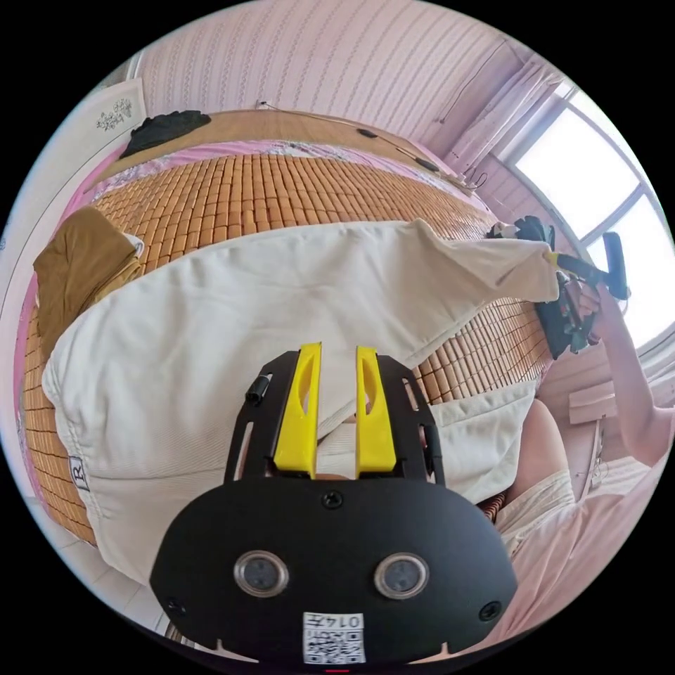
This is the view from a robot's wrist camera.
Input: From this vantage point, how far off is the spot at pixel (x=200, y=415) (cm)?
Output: 17 cm
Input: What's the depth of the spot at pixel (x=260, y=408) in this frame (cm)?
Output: 8 cm
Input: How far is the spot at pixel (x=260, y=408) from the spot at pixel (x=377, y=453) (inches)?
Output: 2 in
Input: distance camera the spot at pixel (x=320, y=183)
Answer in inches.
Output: 16 in
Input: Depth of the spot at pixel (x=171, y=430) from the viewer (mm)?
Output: 152 mm
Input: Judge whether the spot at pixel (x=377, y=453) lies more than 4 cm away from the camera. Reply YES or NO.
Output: YES
